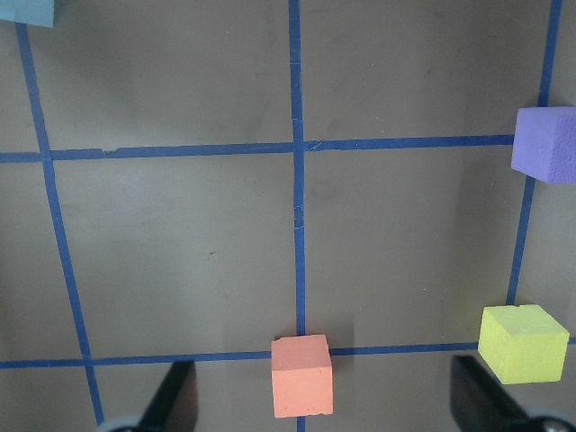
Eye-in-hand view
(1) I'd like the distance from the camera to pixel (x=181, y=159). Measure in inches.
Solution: 16.0 in.
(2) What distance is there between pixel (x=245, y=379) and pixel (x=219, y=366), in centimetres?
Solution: 3.5 cm.
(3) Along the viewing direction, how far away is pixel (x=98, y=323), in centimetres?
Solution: 46.2 cm.
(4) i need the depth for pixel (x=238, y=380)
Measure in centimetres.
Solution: 49.0 cm.
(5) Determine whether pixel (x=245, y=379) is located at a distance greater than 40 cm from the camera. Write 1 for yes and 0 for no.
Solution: 1
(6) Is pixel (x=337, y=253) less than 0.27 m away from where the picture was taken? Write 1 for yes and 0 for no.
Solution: 0
